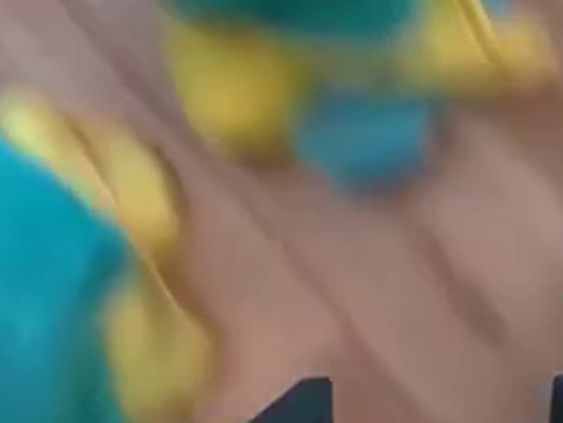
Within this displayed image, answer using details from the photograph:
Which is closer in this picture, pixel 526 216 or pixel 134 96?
pixel 526 216

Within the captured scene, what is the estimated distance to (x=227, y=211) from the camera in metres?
0.333

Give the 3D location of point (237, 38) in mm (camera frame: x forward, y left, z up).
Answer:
(303, 16, 66)

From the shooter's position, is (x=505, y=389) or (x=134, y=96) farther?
(x=134, y=96)

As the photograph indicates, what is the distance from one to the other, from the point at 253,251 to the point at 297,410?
234mm

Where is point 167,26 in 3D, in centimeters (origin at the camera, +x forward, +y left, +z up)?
(36.4, 5.0, 8.3)

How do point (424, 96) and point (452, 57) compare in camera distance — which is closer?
point (452, 57)

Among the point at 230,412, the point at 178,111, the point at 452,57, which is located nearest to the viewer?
the point at 452,57

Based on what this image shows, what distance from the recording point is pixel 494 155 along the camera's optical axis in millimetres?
286

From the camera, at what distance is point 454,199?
290 mm

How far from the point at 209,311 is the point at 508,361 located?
12.8cm

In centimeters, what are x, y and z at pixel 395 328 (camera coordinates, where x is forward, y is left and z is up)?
(29.1, -4.5, -4.6)

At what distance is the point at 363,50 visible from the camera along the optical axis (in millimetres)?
271

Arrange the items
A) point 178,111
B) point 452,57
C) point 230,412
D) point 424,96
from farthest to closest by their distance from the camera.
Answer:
point 178,111, point 230,412, point 424,96, point 452,57

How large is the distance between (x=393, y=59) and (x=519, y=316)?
4.08 inches

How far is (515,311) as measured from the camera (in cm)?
27.2

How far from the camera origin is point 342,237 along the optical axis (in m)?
0.308

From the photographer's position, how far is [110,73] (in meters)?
0.373

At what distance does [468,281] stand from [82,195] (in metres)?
0.166

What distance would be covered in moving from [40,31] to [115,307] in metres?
0.161

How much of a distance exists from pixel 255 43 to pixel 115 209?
0.091 metres

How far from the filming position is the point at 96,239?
0.296 meters

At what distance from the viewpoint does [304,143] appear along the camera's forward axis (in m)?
0.302
